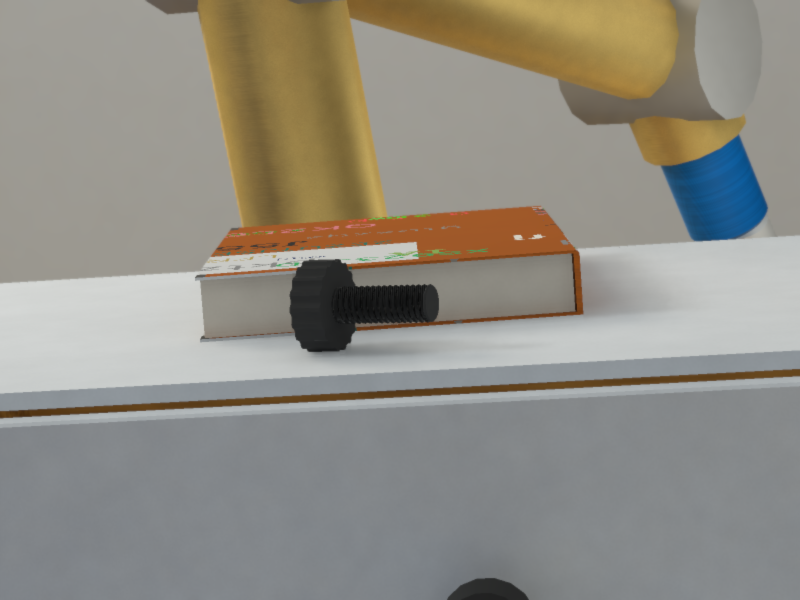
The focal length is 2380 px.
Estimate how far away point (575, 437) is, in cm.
67.4
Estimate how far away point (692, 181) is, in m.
1.65
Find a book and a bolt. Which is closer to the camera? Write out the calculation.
Book: pixel (397, 250), depth ≈ 82.6 cm
Bolt: pixel (346, 304), depth ≈ 73.4 cm
Depths: 73.4 < 82.6
Answer: bolt
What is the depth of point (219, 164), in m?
4.75
